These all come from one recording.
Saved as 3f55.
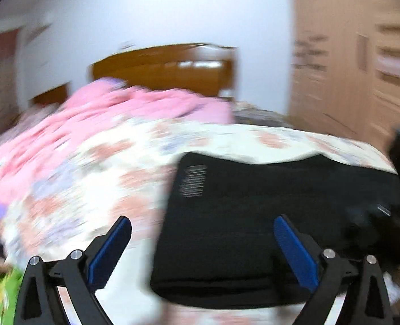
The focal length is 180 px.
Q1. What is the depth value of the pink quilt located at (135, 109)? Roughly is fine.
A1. 97cm

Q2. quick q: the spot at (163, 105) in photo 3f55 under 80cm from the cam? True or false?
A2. false

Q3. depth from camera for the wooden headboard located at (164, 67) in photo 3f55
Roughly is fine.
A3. 158cm

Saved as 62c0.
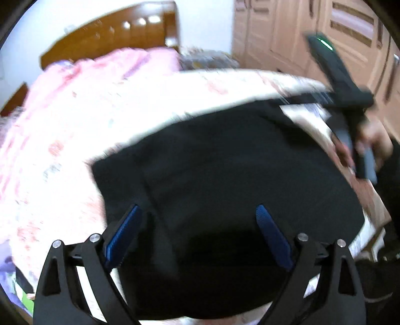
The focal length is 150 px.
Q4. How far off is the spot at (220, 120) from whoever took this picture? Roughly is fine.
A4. 19cm

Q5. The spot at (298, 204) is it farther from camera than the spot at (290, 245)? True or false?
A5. true

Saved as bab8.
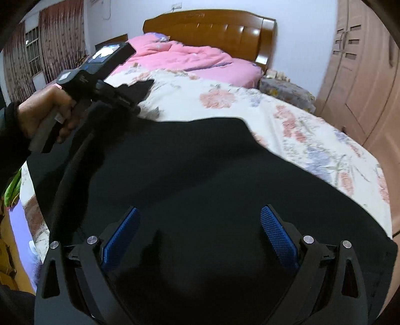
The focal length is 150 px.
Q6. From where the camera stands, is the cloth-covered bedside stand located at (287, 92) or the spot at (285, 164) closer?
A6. the spot at (285, 164)

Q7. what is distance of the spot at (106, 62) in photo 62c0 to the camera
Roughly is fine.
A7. 88cm

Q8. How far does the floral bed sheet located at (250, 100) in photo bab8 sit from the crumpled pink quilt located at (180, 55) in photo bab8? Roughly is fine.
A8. 99cm

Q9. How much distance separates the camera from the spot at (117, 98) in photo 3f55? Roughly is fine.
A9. 117cm

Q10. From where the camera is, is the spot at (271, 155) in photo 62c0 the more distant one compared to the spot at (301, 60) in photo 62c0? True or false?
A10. false

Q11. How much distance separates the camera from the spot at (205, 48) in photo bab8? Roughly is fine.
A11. 112cm

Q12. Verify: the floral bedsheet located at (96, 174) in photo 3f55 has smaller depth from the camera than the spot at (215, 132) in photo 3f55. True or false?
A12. true

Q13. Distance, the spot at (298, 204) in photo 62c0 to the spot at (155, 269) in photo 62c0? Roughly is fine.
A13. 14cm

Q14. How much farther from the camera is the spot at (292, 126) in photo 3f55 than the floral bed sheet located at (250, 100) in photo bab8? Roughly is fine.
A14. 107cm

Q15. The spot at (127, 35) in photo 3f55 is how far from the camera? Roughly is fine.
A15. 155cm

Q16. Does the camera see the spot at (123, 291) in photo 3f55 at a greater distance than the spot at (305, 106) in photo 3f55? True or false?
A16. false

